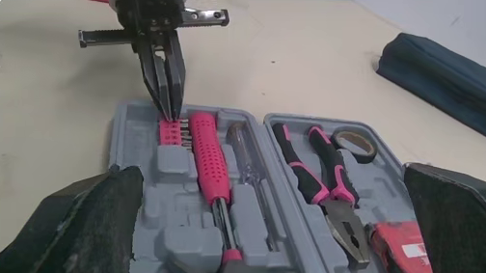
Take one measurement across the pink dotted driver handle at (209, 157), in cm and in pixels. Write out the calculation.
Actual size ≈ 2.1 cm
Edge pixels: (195, 160), (223, 155)
Size in the image = sqrt((223 - 195)^2 + (160 - 155)^2) = 28 px
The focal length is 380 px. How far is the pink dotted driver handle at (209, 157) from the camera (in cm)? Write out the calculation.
Distance = focal length * actual size / size in the image = 380 * 2.1 / 28 = 28.5 cm
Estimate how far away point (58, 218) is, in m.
0.064
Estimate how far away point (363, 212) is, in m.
0.276
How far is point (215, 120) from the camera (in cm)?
32.7
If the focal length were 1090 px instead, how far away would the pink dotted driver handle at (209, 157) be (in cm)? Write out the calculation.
Distance = focal length * actual size / size in the image = 1090 * 2.1 / 28 = 81.8 cm
